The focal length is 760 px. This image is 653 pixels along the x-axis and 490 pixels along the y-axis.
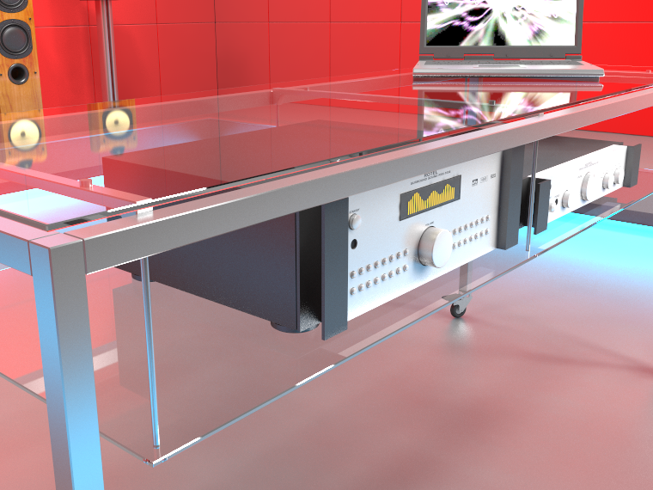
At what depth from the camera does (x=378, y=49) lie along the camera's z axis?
4319 millimetres

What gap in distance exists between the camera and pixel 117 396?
0.69 m

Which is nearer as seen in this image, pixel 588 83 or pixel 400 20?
pixel 588 83

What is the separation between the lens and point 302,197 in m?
0.65

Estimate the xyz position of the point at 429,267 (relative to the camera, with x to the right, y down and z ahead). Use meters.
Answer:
(0.12, 0.03, 0.94)

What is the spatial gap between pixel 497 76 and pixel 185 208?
0.98 m

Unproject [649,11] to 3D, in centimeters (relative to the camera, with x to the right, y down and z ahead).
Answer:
(142, -102, 339)

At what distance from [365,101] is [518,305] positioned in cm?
127

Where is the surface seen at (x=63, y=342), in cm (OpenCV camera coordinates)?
(-17, 6, 49)

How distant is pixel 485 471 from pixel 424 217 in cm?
71

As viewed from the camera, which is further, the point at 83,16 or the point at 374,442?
the point at 83,16

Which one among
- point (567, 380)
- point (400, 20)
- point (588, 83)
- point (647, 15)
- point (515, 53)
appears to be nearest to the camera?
point (588, 83)

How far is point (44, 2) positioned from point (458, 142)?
153 inches

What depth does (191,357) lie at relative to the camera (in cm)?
77

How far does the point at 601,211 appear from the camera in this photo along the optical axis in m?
1.33

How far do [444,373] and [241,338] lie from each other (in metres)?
1.07

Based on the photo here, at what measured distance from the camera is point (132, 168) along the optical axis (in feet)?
2.09

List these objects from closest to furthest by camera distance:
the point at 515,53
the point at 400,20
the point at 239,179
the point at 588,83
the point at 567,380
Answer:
the point at 239,179, the point at 588,83, the point at 515,53, the point at 567,380, the point at 400,20

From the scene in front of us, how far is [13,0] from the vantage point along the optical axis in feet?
11.2

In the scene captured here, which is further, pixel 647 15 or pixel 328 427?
pixel 647 15

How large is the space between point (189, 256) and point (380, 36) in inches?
143

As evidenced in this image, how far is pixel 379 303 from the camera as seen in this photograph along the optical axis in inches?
34.0

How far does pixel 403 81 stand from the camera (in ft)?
4.60
